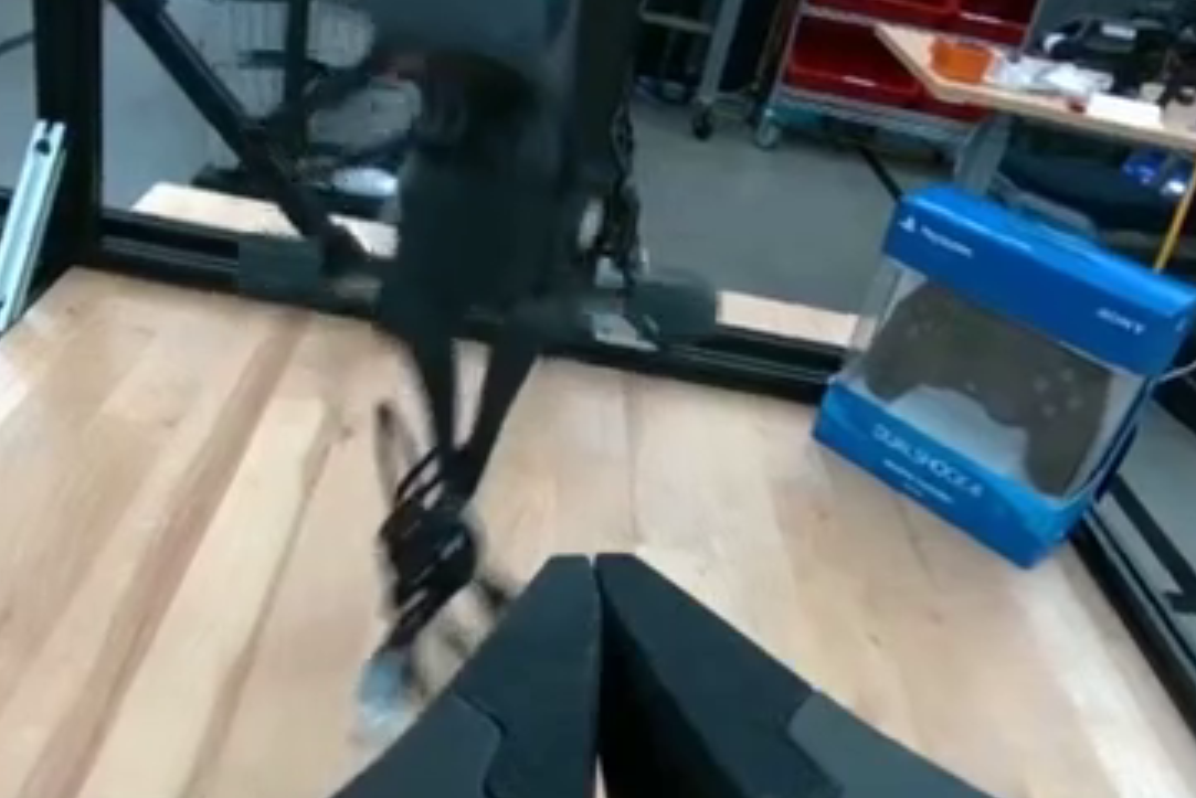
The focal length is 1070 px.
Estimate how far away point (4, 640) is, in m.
0.480
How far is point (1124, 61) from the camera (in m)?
2.492
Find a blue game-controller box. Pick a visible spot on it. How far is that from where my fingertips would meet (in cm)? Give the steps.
Where the fingertips would meet: at (578, 591), depth ≈ 10.9 cm
Blue game-controller box: at (1025, 326), depth ≈ 62.7 cm
Forward = object depth − fingertip depth = 62.7 − 10.9 = 51.8 cm
Right of the fingertips ≈ 31.6 cm
Down from the fingertips ≈ -6.8 cm
Total distance = √(forward² + right² + down²) = √(51.8² + 31.6² + (-6.8)²) = 61.1 cm
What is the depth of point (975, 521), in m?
0.680
